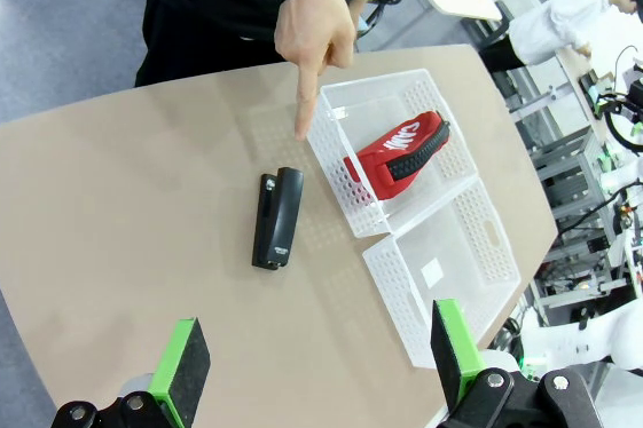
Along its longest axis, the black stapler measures 5 in.
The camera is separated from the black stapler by 19 in.
